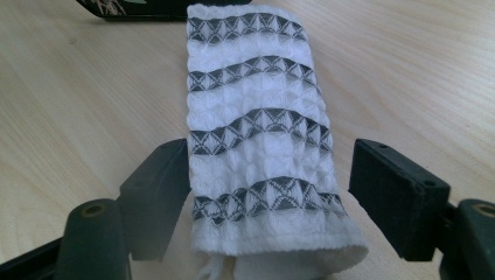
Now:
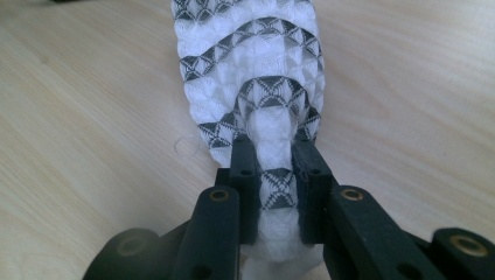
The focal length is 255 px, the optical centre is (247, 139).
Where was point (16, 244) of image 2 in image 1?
[16, 197]
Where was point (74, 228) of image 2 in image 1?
[72, 189]
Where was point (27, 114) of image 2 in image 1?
[48, 85]
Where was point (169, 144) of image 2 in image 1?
[174, 126]
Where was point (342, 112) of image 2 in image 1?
[337, 119]
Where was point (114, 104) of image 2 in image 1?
[129, 86]
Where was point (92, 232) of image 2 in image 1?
[89, 196]
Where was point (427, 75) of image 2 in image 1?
[418, 96]
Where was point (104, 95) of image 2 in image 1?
[121, 77]
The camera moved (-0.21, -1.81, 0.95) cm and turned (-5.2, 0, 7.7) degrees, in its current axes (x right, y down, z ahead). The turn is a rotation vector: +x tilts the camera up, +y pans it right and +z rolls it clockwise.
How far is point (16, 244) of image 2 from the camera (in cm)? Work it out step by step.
In image 1: (16, 197)
Lens distortion: small
With the camera's turn undone = (16, 197) rotated by (5.2, 0, -7.7) degrees = (29, 203)
Parallax in y = 203 - 244 = -41 px
Pixels from centre = 203 - 139 = 64 px
Depth = (focal length × move down - pixels from centre × move ahead) / parallax = (255 × (-1.81) - 64 × 0.95) / (-41) = (-461.55 - 60.8) / (-41) = -522.35 / (-41) = 12.7 cm
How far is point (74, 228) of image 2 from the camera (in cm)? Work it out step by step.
In image 1: (72, 189)
Lens distortion: small
With the camera's turn undone = (72, 189) rotated by (5.2, 0, -7.7) degrees = (82, 188)
Parallax in y = 188 - 228 = -40 px
Pixels from centre = 188 - 139 = 49 px
Depth = (focal length × move down - pixels from centre × move ahead) / parallax = (255 × (-1.81) - 49 × 0.95) / (-40) = (-461.55 - 46.55) / (-40) = -508.1 / (-40) = 12.7 cm
